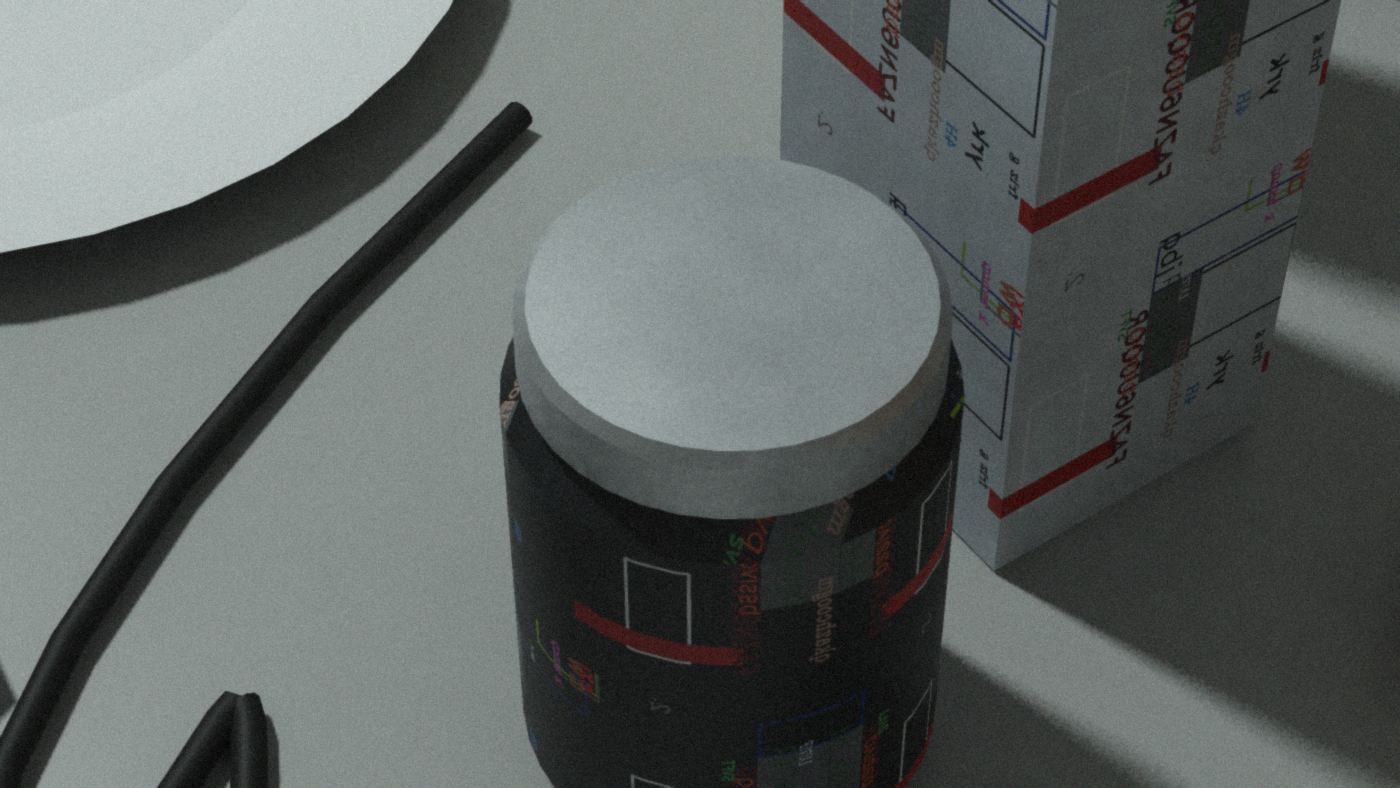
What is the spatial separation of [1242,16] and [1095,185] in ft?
0.120

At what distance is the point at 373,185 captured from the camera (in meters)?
0.625

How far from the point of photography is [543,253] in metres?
0.458

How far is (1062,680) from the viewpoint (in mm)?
535

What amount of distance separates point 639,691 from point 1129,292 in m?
0.118

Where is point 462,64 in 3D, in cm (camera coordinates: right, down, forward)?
(-5.3, -7.3, 65.1)

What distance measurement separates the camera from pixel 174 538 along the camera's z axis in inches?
21.98

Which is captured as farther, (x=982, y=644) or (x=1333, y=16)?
(x=982, y=644)

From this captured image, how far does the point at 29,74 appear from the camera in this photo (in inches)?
25.33

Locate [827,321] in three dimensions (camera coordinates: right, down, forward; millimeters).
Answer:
(19, -11, 448)

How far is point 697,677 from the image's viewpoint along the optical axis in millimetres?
463

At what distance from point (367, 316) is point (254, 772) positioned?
0.389ft

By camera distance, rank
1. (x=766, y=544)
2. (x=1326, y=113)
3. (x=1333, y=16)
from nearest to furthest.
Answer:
(x=766, y=544), (x=1333, y=16), (x=1326, y=113)

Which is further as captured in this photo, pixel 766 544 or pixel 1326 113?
pixel 1326 113

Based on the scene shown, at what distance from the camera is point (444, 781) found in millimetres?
520

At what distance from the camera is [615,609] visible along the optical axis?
0.457 metres

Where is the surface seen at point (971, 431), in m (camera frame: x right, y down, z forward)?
(0.049, 0.007, 0.535)

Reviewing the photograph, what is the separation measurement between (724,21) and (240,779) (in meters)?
0.229

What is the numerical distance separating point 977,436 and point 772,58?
149mm

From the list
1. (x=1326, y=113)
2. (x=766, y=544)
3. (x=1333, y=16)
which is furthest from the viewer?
(x=1326, y=113)

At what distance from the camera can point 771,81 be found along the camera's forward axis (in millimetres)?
647
